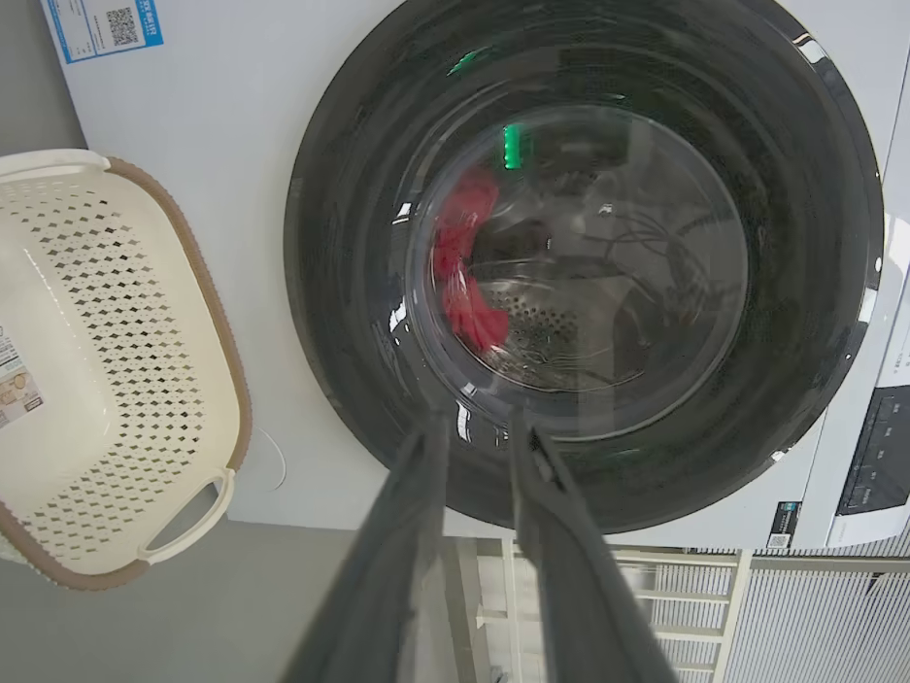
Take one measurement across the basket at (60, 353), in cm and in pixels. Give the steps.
True span ≈ 26.6 cm
Opposite edges: (60, 150), (60, 584)
Apparent span = 584 − 150 = 434 px
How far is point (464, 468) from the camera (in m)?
0.44
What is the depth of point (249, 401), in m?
0.45
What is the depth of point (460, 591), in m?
1.27
